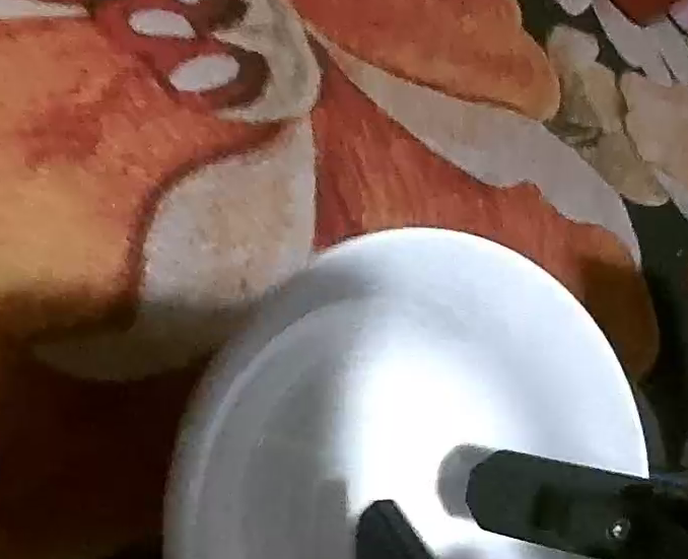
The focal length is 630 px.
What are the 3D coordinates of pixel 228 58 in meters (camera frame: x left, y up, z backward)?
(0.031, 0.065, -0.174)

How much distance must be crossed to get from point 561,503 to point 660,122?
26.9cm

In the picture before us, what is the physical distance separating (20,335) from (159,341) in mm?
32

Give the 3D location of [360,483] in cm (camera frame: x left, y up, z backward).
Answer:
(-0.5, -4.2, -12.8)

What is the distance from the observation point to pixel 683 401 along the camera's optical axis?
0.24 metres

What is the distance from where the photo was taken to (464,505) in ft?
0.47

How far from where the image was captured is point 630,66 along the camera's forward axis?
12.35 inches

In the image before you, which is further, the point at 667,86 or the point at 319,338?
the point at 667,86

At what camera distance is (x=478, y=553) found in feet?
0.45

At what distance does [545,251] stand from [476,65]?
0.07 metres

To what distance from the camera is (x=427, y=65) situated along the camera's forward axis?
0.22m

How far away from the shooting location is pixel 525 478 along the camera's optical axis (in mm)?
125

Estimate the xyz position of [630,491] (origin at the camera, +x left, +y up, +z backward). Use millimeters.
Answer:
(-59, -39, -110)

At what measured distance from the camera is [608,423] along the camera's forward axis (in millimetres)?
139

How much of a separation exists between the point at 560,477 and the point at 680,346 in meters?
0.17

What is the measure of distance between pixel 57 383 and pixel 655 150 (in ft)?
0.98

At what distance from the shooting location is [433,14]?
0.757 ft

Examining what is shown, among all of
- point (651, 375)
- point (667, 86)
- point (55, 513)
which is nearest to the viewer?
point (55, 513)

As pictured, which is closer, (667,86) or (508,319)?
(508,319)

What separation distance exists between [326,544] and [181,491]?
1.57 inches

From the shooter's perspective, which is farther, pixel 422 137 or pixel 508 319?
pixel 422 137

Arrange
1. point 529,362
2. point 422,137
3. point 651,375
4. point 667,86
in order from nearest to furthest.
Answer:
1. point 529,362
2. point 422,137
3. point 651,375
4. point 667,86

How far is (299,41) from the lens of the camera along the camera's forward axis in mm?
190
